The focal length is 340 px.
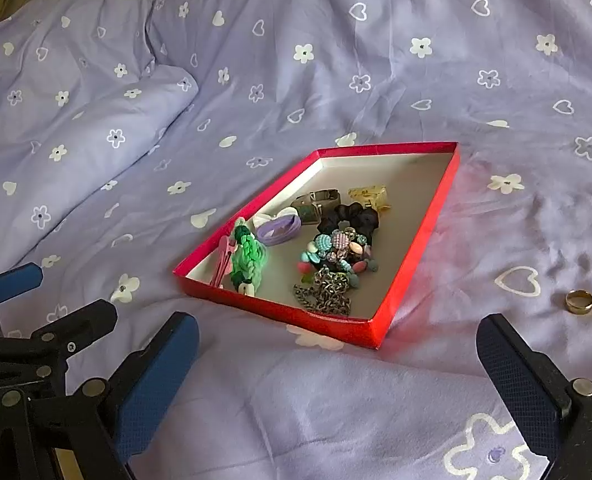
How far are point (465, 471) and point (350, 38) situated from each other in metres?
0.68

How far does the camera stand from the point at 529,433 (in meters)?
0.06

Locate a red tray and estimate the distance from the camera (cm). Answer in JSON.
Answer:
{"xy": [413, 250], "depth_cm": 24.4}

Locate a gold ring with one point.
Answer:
(580, 301)

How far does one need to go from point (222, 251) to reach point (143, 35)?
0.89 metres

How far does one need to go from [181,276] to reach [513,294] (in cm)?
28.2

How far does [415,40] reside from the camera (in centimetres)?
53.4

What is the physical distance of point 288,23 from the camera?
0.62m

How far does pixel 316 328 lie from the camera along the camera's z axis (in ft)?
0.73

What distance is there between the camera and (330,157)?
0.49m

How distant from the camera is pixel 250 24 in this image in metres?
0.66

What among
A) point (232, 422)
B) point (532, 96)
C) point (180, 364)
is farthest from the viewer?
point (532, 96)

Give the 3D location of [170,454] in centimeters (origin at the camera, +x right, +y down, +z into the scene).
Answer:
(-7.8, 12.8, 16.6)

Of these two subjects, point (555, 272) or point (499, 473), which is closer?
point (499, 473)

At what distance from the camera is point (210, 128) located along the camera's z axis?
2.385ft

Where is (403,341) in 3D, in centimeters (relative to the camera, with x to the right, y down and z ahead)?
(6.7, 6.6, 20.5)

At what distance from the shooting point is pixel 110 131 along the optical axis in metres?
0.66

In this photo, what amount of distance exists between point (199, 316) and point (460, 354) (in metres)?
0.19

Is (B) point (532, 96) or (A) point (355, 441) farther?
(B) point (532, 96)
